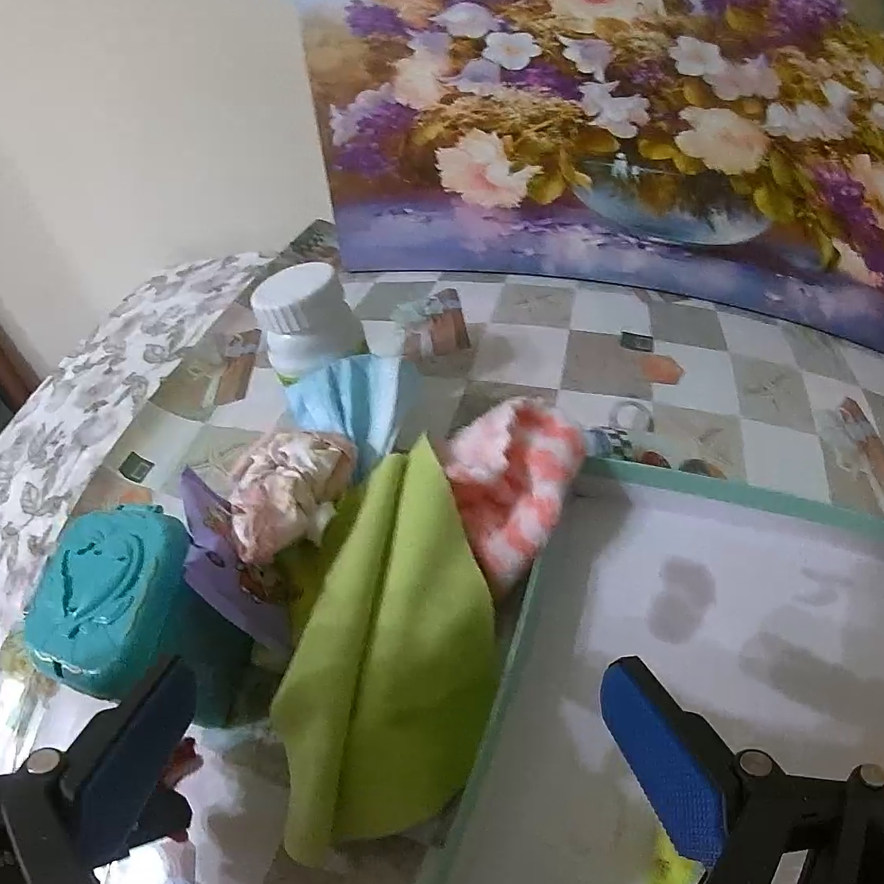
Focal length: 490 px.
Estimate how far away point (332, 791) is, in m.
0.156
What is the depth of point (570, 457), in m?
0.203
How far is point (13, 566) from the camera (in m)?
0.321
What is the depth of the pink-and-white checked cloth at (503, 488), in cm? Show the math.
True size: about 5.7 cm
Edges: (447, 451), (557, 523)
Size in pixels = sqrt((557 - 447)^2 + (523 - 451)^2) = 131 px
Distance = focal length * true size / size in pixels = 490 * 5.7 / 131 = 21.3 cm
